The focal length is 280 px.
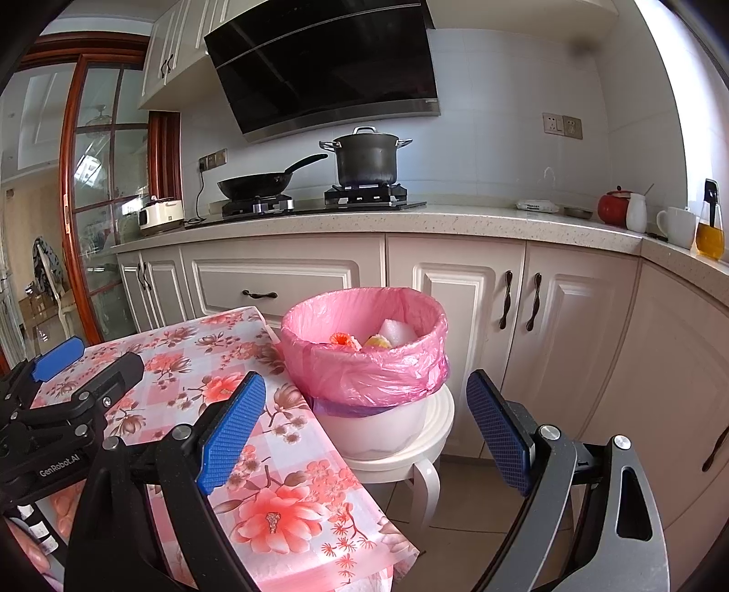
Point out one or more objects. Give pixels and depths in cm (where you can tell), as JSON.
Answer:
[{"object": "white stool", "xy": [410, 456], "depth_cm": 40.7}, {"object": "oil bottle", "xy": [709, 228]}, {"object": "pink bag", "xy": [365, 360], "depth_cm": 30.0}]

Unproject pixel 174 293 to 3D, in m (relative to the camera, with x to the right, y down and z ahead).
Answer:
(-0.766, -0.032, 0.936)

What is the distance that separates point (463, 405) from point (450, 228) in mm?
457

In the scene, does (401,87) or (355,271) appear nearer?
(355,271)

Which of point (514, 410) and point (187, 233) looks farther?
point (187, 233)

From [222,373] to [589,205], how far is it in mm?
1284

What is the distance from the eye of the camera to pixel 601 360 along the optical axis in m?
0.495

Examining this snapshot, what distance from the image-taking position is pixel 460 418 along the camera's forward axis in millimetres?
700

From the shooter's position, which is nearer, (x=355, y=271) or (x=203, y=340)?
(x=203, y=340)

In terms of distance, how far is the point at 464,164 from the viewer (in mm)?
944

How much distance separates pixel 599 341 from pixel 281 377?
0.677m

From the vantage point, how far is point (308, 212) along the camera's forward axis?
2.226 ft

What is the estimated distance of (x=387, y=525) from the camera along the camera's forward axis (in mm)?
178

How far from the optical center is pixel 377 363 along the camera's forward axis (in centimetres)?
30.0

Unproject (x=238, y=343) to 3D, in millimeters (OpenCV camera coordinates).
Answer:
(-235, 78, 478)

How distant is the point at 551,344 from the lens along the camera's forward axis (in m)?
0.535

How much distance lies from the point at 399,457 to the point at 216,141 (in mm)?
1724

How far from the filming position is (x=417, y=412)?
38.2cm
